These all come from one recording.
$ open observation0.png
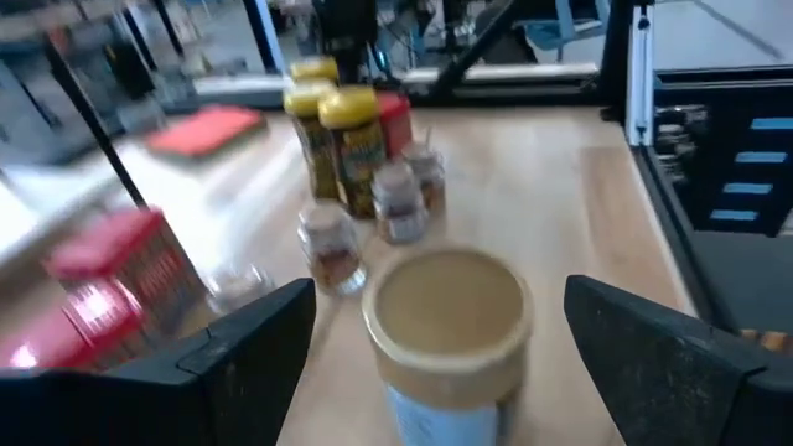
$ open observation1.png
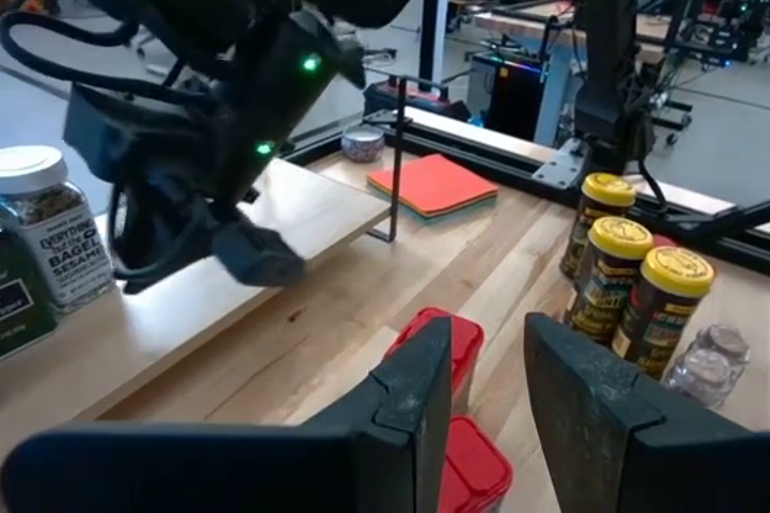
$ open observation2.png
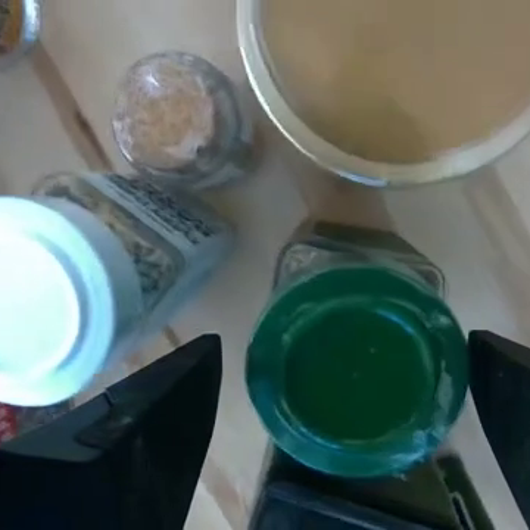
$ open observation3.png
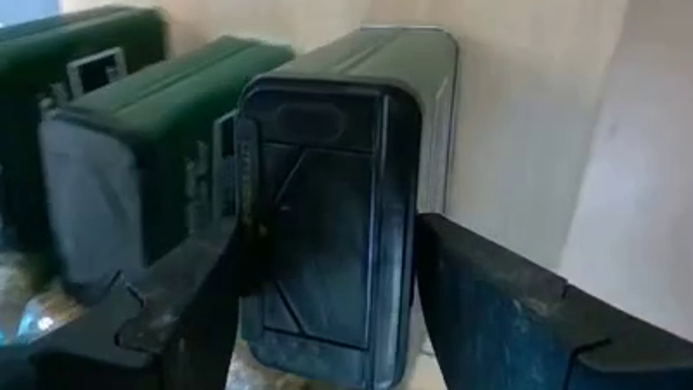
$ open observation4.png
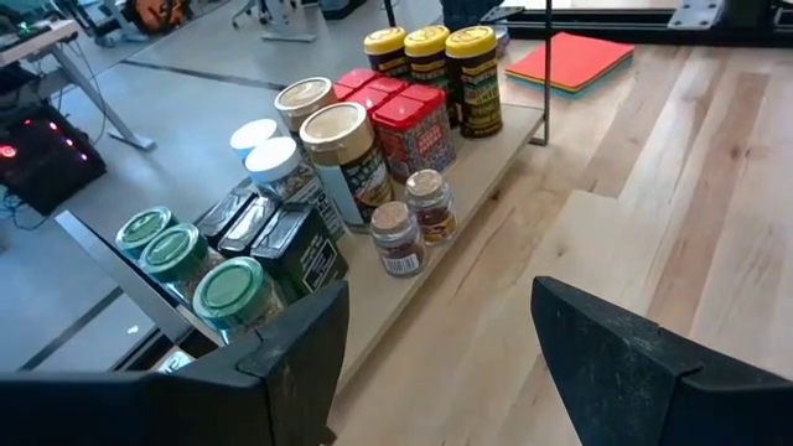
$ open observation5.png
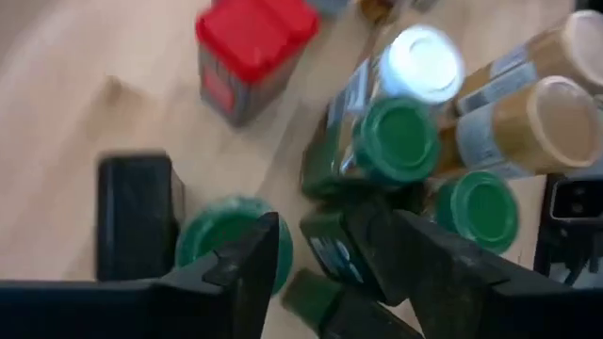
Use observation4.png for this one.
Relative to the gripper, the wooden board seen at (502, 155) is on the right.
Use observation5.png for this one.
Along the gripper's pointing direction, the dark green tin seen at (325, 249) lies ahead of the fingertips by 76 millimetres.
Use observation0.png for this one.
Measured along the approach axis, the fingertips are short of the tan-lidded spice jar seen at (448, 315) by 21 millimetres.
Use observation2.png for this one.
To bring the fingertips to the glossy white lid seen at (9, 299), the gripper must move 68 millimetres left, 17 millimetres up and 9 millimetres back.
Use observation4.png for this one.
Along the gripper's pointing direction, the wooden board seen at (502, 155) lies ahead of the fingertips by 326 millimetres.
